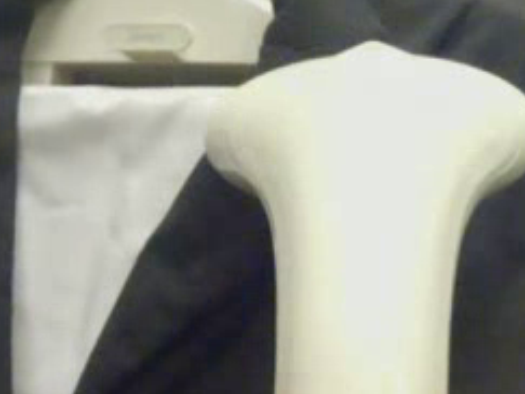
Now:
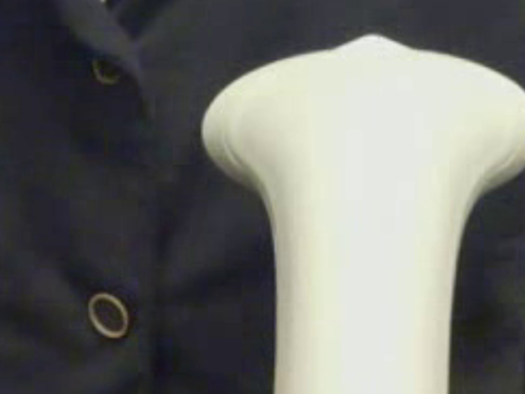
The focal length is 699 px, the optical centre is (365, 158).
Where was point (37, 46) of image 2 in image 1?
out of view
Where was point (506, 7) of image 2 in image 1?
out of view
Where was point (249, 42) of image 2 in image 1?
out of view
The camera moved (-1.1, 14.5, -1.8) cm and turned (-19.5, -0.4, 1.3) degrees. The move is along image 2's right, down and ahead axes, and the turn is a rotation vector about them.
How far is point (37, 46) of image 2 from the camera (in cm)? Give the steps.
Match in image 1: out of view, so can't triangulate
Depth ≈ 27.9 cm
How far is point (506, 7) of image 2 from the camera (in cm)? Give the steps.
Match in image 1: out of view, so can't triangulate
Depth ≈ 29.5 cm
